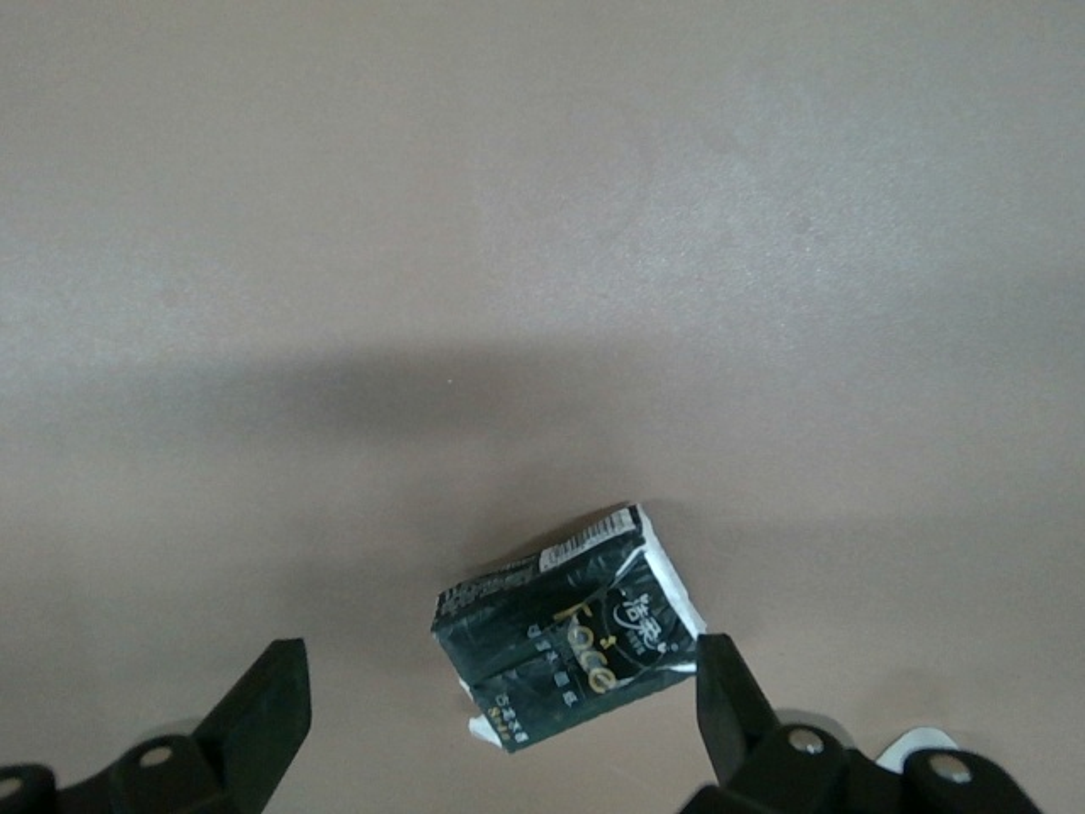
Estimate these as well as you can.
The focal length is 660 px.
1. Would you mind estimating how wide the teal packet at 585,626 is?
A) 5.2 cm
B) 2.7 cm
A
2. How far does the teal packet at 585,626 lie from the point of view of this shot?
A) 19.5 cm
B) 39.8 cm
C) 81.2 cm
A
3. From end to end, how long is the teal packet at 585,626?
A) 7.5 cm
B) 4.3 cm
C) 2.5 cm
A
